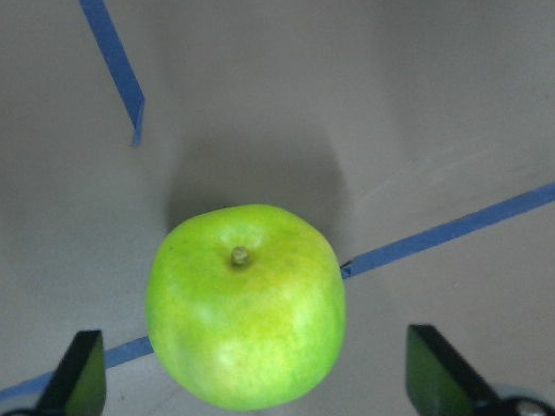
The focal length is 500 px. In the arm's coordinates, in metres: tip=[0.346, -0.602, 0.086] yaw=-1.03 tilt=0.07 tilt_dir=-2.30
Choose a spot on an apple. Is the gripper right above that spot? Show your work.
Apple: pixel (247, 298)
Where the gripper would land: (247, 313)
Error right in the image ≈ 0.000 m
Error up in the image ≈ 0.004 m
Image right, in the arm's axes = (cos(yaw), sin(yaw)) = (cos(-1.03), sin(-1.03)) = (0.515, -0.857)
Image up, in the arm's axes = (-sin(yaw), cos(yaw)) = (0.857, 0.515)
Move = error right · image right + error up · image up = 0.000 · (0.515, -0.857) + 0.004 · (0.857, 0.515) = (0.003, 0.002) m
Target = tip + move = (0.346, -0.602) + (0.003, 0.002) = (0.349, -0.600) m
Distance to move = √(0.003² + 0.002²) = 0.004 m
Lined up (within 0.02 m)? 0.004 < 0.02, so yes
